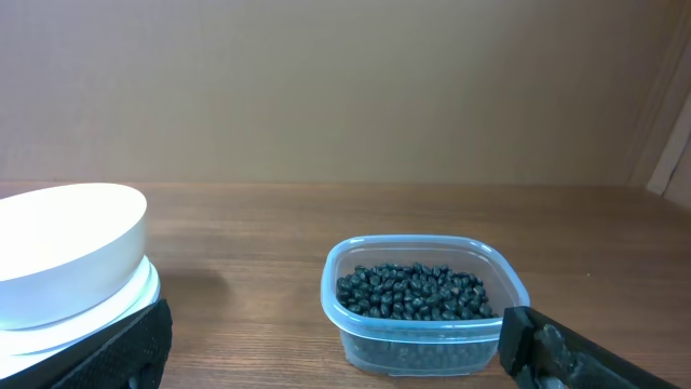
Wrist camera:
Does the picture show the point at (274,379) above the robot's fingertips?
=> No.
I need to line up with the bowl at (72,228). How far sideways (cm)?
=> Left by 29.5 cm.
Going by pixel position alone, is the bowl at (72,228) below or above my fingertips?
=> Above.
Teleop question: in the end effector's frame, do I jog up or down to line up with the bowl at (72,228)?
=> Down.
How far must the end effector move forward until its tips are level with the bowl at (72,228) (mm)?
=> 254 mm.
